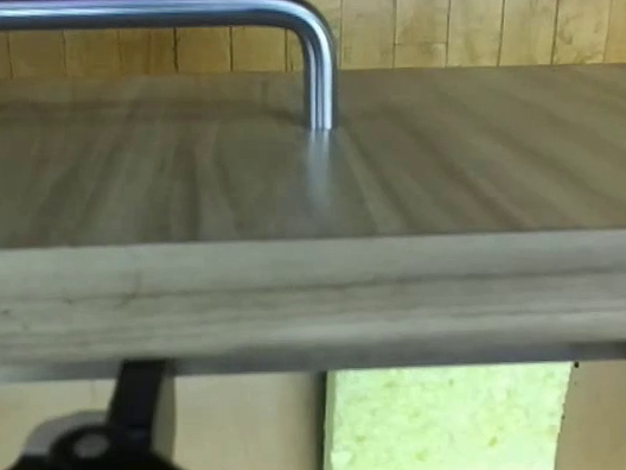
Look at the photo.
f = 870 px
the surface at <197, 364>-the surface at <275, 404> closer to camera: The surface at <197, 364>.
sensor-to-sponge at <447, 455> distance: 0.26 m.
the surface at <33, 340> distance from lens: 0.14 m.
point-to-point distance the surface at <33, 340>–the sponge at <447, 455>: 0.15 m.
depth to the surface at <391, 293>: 0.14 m.
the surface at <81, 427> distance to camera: 0.12 m.
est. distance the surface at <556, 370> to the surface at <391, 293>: 0.13 m.
